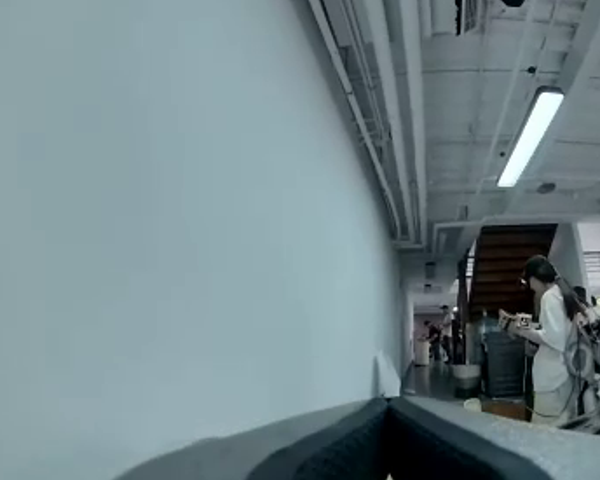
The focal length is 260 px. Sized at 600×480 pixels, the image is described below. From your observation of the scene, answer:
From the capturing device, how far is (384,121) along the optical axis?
182.4cm

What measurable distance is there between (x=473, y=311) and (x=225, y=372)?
4.093 meters

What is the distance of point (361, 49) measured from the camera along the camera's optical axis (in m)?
1.344

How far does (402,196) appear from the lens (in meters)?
2.671

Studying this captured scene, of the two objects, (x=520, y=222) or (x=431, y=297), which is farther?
(x=431, y=297)

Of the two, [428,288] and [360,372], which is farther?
[428,288]

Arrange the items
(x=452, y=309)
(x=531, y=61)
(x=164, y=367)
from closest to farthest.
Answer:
(x=164, y=367) → (x=531, y=61) → (x=452, y=309)

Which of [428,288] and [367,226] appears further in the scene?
[428,288]

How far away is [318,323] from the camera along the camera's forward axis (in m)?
1.147

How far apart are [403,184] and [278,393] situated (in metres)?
2.167

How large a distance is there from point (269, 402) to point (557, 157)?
3.296 metres

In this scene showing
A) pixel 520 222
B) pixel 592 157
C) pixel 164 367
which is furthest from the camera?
pixel 520 222

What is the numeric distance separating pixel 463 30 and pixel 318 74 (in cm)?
82.3

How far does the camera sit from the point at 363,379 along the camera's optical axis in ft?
5.601

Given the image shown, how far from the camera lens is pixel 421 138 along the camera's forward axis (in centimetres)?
177.8

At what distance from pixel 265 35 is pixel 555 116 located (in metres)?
1.897

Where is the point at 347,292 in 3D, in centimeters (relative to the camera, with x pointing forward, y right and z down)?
(156.4, 28.3, 31.7)

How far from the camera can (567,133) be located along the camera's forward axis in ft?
5.223

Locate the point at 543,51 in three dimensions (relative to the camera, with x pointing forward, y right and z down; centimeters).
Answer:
(111.3, 151.5, -138.6)

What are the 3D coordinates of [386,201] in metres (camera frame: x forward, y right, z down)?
(2.843, 0.945, -0.447)

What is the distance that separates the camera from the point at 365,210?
7.083ft

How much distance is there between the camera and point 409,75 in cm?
133.5

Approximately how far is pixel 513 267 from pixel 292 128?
4008 mm
